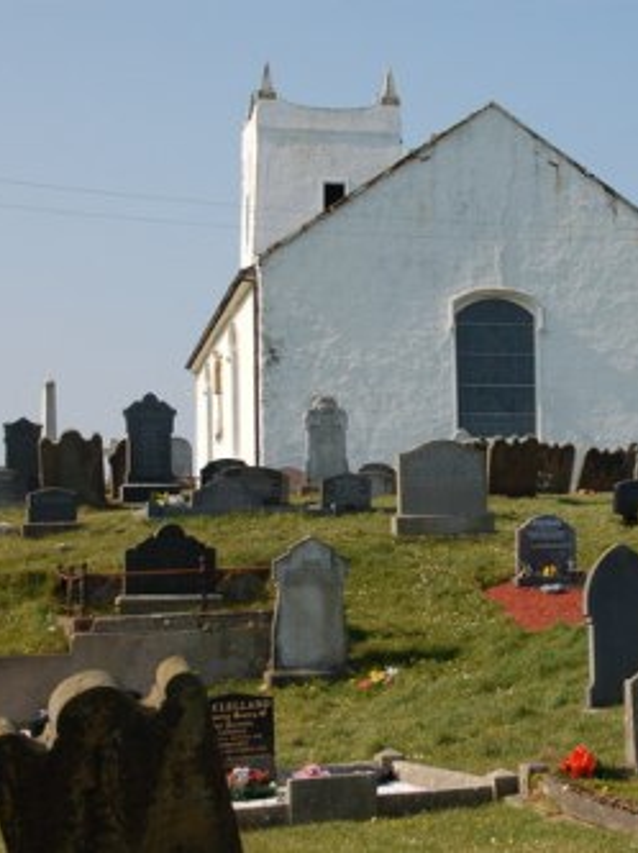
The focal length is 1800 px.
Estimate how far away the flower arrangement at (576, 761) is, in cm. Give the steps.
Endpoints: (560, 764), (599, 764)
Physical size ≈ 28.6 cm
Apparent size = 599 - 560 = 39 px
Depth = focal length · physical size / apparent size = 1800 · 28.6 / 39 = 1320.0 cm
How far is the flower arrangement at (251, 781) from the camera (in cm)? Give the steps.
Endpoints: (227, 784), (275, 784)
Physical size ≈ 37.3 cm
Apparent size = 275 - 227 = 48 px
Depth = focal length · physical size / apparent size = 1800 · 37.3 / 48 = 1398.8 cm
